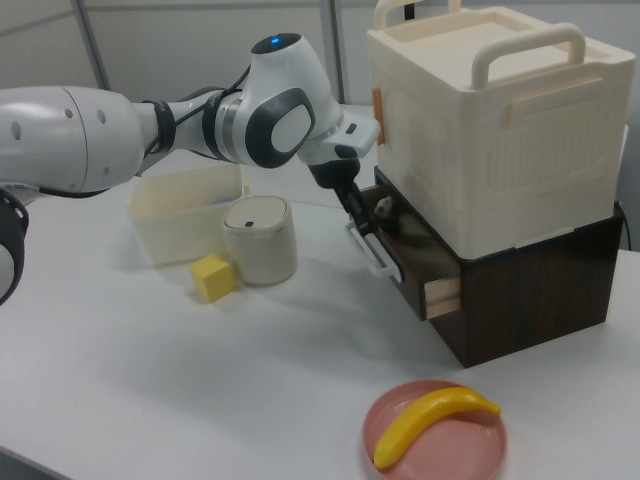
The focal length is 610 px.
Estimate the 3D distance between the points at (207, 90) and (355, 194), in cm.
26.2
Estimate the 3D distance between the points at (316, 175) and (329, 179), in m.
0.021
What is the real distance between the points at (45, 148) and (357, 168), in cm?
46.7
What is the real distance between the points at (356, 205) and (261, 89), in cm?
24.2
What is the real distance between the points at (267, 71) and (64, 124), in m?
0.280
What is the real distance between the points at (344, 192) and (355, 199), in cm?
2.0
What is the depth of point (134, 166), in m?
0.634
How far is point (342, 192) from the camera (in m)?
0.914
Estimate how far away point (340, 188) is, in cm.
90.7
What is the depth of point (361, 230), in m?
0.995
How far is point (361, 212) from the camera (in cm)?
91.0
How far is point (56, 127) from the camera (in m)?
0.564
